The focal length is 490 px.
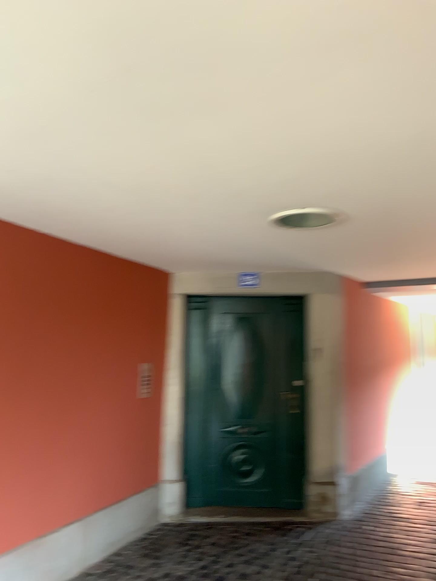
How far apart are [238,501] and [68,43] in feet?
13.0

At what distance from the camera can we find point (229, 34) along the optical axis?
1.10 meters

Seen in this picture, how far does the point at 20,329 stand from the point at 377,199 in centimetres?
202

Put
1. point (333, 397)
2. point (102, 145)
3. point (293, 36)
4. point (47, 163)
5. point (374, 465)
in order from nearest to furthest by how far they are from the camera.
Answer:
point (293, 36) < point (102, 145) < point (47, 163) < point (333, 397) < point (374, 465)

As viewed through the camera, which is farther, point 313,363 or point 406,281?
point 406,281

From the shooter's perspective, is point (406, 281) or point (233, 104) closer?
point (233, 104)

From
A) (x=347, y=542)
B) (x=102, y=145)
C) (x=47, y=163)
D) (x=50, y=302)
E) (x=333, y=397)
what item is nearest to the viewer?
(x=102, y=145)

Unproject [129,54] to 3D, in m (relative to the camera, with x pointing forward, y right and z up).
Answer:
(1.17, -0.22, 0.57)

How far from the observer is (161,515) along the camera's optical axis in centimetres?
393

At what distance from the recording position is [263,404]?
14.2ft

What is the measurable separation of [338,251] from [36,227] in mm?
1986

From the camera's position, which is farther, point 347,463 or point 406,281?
point 406,281

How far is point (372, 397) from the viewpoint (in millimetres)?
4832

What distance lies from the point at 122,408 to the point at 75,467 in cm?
60

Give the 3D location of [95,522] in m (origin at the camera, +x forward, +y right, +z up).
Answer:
(3.24, -0.82, -1.55)

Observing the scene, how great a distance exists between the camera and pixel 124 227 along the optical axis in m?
2.75

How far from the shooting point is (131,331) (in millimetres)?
3734

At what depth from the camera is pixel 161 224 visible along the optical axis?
8.88 feet

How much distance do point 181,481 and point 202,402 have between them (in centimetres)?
68

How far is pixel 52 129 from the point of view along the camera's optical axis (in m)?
1.56

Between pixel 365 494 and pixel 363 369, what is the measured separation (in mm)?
1122

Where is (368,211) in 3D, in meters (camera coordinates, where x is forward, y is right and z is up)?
(2.44, 0.75, 0.39)

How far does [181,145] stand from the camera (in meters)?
1.69
